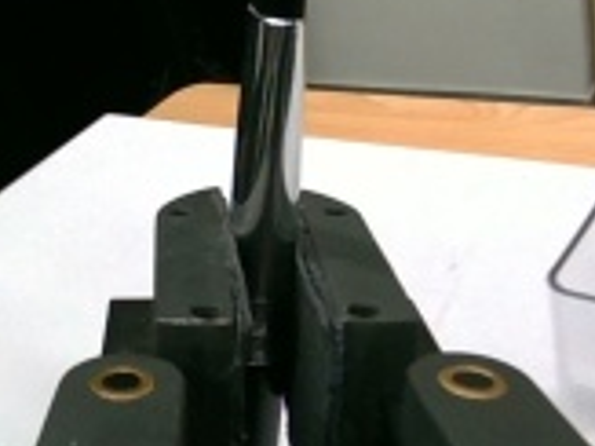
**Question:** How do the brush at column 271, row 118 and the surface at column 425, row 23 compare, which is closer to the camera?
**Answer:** brush at column 271, row 118

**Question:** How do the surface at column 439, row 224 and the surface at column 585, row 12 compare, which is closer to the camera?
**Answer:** surface at column 439, row 224

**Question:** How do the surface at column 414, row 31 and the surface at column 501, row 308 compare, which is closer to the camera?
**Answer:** surface at column 501, row 308

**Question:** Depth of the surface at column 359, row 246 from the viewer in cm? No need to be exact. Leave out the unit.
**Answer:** 10

